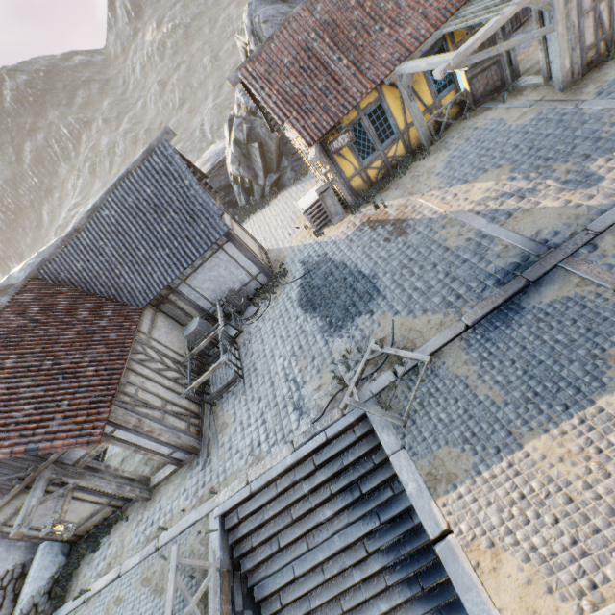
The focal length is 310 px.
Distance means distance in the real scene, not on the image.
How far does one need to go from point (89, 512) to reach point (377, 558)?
339 inches

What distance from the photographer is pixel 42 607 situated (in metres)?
8.61

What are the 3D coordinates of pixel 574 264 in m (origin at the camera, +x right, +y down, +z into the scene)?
(4.98, -0.80, 5.74)

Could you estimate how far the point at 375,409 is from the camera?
624 cm

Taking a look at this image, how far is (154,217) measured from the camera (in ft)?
35.0

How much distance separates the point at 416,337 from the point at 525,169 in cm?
535

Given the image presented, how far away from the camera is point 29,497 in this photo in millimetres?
7008

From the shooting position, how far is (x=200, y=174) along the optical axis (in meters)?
12.6

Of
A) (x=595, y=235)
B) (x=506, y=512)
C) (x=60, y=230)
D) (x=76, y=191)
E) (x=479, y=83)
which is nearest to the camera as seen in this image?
(x=506, y=512)

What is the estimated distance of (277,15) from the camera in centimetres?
1548

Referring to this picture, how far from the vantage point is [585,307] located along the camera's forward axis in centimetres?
524

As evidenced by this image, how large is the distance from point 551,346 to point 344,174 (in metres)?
8.80

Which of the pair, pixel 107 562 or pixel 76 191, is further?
pixel 76 191

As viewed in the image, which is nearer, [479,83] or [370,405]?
[370,405]

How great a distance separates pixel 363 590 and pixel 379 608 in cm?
38

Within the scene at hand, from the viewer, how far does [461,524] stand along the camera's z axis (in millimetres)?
4551

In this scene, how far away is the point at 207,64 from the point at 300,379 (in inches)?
2860

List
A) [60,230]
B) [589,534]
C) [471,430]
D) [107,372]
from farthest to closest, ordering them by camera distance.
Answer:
[60,230] > [107,372] > [471,430] > [589,534]

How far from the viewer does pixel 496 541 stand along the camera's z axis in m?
4.22

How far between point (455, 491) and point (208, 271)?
33.4 ft

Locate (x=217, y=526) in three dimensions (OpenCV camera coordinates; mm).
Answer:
(-2084, 5071, 7133)

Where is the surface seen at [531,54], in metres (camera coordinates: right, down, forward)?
(7.98, -9.00, 10.93)

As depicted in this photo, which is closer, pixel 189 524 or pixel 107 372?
pixel 189 524
